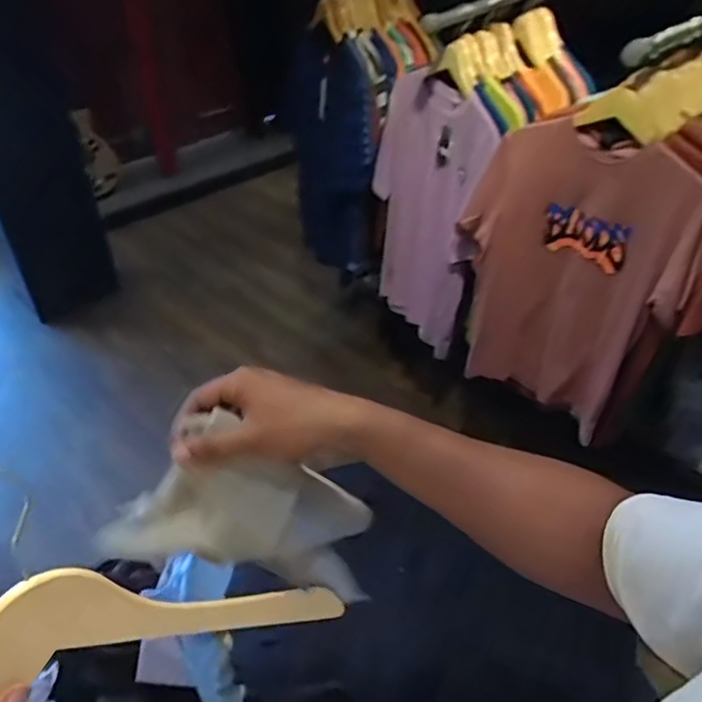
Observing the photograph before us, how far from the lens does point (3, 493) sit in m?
1.882

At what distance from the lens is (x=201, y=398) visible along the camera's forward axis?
1.574 ft

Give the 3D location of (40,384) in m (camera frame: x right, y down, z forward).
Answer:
(-1.176, 0.127, 2.247)

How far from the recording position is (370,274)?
9.061 feet

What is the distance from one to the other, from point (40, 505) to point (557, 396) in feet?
5.333

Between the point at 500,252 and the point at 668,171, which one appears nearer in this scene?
the point at 668,171

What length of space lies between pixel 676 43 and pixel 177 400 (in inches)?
74.30

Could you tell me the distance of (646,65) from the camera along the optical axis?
1092 mm

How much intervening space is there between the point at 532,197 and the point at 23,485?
1.800m

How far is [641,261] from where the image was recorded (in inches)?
49.92

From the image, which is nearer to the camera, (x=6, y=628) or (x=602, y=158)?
(x=6, y=628)

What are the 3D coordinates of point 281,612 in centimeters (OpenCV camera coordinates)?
(-5.5, 20.8, 47.0)

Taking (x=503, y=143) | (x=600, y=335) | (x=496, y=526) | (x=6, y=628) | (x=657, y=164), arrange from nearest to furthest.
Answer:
1. (x=6, y=628)
2. (x=496, y=526)
3. (x=657, y=164)
4. (x=503, y=143)
5. (x=600, y=335)

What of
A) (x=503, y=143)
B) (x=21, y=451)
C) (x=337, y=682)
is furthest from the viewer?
(x=21, y=451)

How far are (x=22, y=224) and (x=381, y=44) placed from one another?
4.906 ft

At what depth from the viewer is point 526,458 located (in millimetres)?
472

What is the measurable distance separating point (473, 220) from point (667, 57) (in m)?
0.471

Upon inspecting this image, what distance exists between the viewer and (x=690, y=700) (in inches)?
12.08

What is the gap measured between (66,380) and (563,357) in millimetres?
1779

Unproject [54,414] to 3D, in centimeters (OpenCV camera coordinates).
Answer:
(-107.9, 23.2, 216.0)

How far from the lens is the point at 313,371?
236.7cm

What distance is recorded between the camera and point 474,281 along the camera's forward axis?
158.4 cm

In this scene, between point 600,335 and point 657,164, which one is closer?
point 657,164
